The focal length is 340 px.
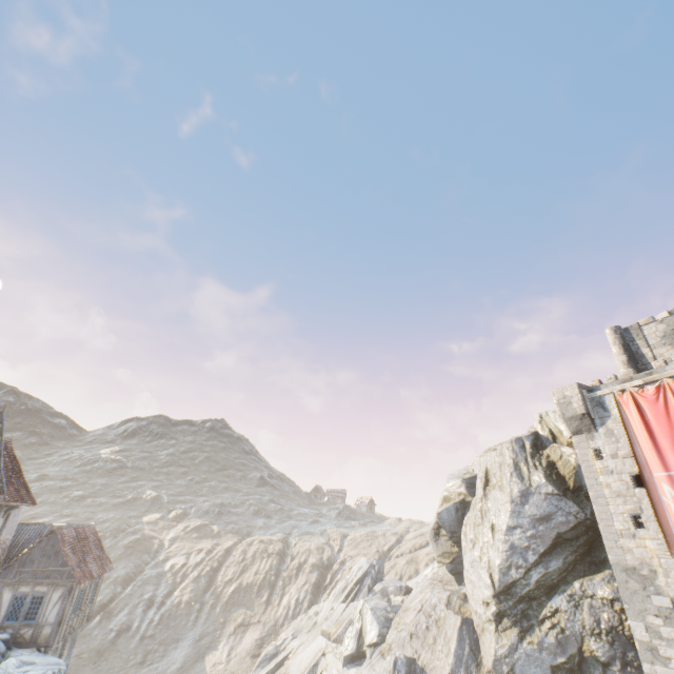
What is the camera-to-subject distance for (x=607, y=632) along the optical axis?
1783cm

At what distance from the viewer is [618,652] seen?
17.3 meters

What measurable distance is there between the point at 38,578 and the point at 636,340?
1632 inches

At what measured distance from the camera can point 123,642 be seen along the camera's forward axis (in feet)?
122

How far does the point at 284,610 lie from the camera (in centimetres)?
4347

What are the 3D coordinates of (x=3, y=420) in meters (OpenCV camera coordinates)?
(-12.18, 3.06, 12.31)

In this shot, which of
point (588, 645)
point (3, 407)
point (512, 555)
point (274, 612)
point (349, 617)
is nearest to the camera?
point (3, 407)

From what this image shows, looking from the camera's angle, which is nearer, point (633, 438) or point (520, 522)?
point (633, 438)

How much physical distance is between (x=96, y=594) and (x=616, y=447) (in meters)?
36.3

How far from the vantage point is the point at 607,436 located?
19000 millimetres

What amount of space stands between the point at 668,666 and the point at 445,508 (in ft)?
54.9

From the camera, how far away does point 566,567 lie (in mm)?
20219

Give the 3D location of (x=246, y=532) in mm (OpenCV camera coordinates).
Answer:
(-17701, 38404, 66250)

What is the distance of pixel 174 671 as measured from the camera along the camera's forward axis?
34.8 m

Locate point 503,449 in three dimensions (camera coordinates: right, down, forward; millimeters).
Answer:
(13226, 8887, 26703)

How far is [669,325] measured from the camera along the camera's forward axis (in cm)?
2197

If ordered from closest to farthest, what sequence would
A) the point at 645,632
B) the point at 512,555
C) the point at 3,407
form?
the point at 3,407 → the point at 645,632 → the point at 512,555

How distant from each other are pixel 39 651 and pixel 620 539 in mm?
33527

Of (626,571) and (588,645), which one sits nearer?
(626,571)

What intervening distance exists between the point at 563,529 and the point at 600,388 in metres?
8.95

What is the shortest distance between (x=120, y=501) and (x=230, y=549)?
99.1 feet

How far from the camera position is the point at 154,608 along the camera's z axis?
1668 inches

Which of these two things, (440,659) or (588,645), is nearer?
(588,645)
